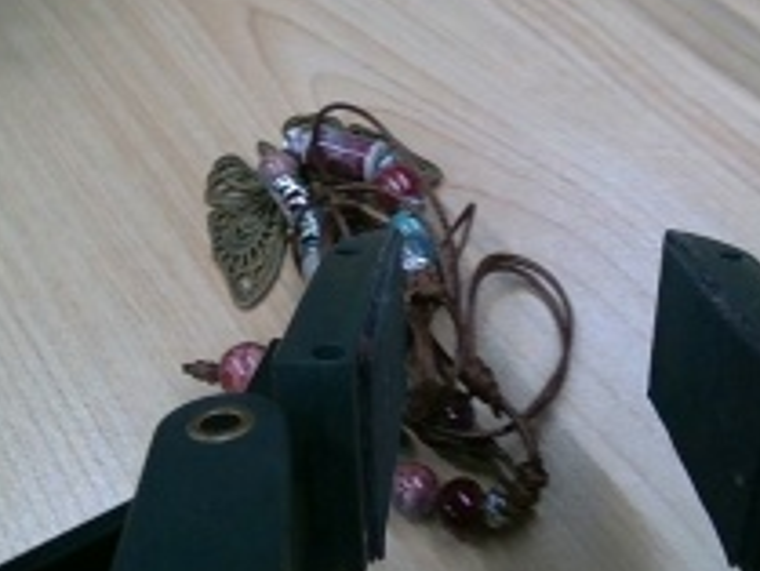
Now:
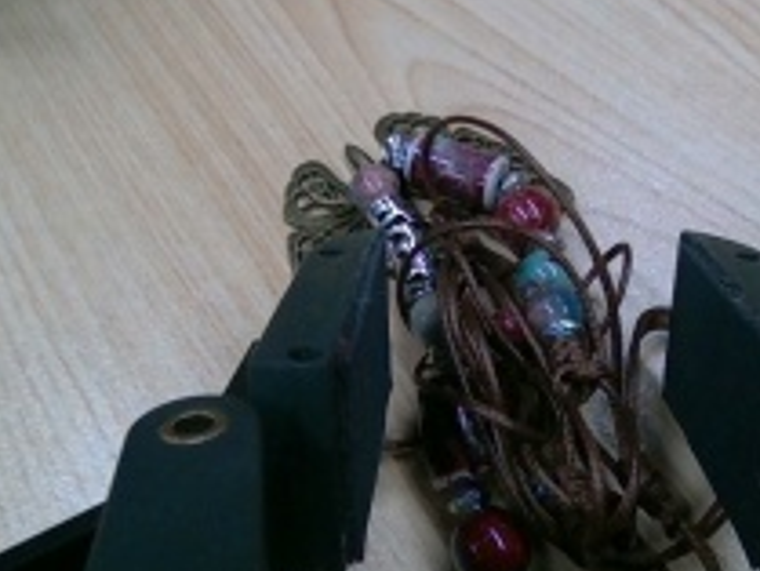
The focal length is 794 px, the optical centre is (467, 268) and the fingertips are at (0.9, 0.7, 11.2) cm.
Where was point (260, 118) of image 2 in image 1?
[187, 123]
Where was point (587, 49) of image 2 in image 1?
[460, 61]
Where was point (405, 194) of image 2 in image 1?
[303, 175]
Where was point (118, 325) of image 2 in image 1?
[64, 289]
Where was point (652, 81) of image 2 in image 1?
[512, 85]
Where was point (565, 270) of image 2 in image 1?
[423, 224]
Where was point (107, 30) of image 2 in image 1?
[56, 54]
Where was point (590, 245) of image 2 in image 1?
[441, 205]
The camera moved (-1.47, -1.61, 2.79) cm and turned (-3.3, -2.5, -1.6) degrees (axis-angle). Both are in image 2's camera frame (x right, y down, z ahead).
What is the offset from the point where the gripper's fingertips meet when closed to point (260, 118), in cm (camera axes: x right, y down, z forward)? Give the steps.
Same point in image 1: (187, 123)
Lens distortion: small
Corrected for the turn = (187, 123) rotated by (3.3, 2.5, 1.6) degrees = (227, 70)
Shift in y = 70 − 118 = -48 px
Pixels from centre = 70 − 268 = -198 px
Depth = (focal length × move down − pixels from centre × move ahead) ÷ shift = (794 × (-1.61) − (-198) × 2.79) ÷ (-48) = (-1278.34 − (-552.42)) ÷ (-48) = -725.92 ÷ (-48) = 15.1 cm
Right of the camera = (x − centre x) × depth ÷ focal length = (260 − 467) × 15.1 ÷ 794 = -3.9 cm
Down from the camera = (y − centre y) × depth ÷ focal length = (118 − 268) × 15.1 ÷ 794 = -2.9 cm
From the fingertips = (right, down, depth) − fingertips = (-3.9, -2.9, 15.1) − (0.9, 0.7, 11.2) = (-4.8, -3.6, 3.9) cm
Would closing now pinch that exact spot? no
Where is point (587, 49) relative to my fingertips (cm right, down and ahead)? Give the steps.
Same point in image 1: (460, 61)
Lens distortion: small
Corrected for the turn = (460, 61) rotated by (3.3, 2.5, 1.6) degrees = (501, 12)
Shift in x = 501 − 587 = -86 px
Pixels from centre = 501 − 467 = 34 px
Depth = (focal length × move right − pixels from centre × move ahead) ÷ shift = (794 × (-1.47) − 34 × 2.79) ÷ (-86) = (-1167.18 − 94.86) ÷ (-86) = -1262.04 ÷ (-86) = 14.7 cm
Right of the camera = (x − centre x) × depth ÷ focal length = (587 − 467) × 14.7 ÷ 794 = 2.2 cm
Down from the camera = (y − centre y) × depth ÷ focal length = (49 − 268) × 14.7 ÷ 794 = -4.1 cm
From the fingertips = (right, down, depth) − fingertips = (2.2, -4.1, 14.7) − (0.9, 0.7, 11.2) = (1.3, -4.8, 3.5) cm
Would closing now pinch that exact spot? no
